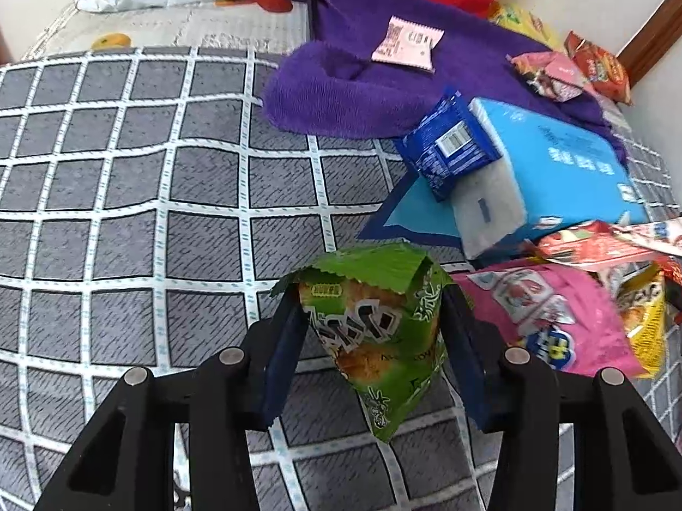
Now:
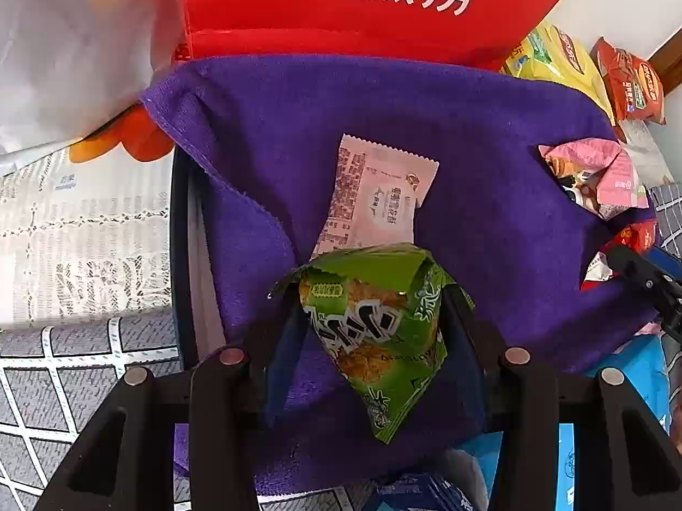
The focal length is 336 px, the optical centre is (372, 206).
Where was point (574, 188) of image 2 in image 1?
[535, 82]
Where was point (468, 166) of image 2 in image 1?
[461, 54]
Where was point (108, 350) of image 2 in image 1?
[244, 57]
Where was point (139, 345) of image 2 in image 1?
[267, 59]
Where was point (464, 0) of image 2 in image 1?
out of view
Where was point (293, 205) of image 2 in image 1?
[363, 37]
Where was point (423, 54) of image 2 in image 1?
out of view
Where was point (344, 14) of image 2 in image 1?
out of view
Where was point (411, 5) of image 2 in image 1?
out of view
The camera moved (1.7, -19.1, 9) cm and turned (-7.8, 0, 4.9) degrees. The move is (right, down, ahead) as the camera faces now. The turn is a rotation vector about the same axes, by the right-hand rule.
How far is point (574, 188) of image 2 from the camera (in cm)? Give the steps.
Match in image 1: (535, 82)
Lens distortion: too large to triangulate
Estimated depth ≈ 22.0 cm
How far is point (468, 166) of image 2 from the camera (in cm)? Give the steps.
Match in image 1: (461, 54)
Lens distortion: too large to triangulate
Estimated depth ≈ 21.4 cm
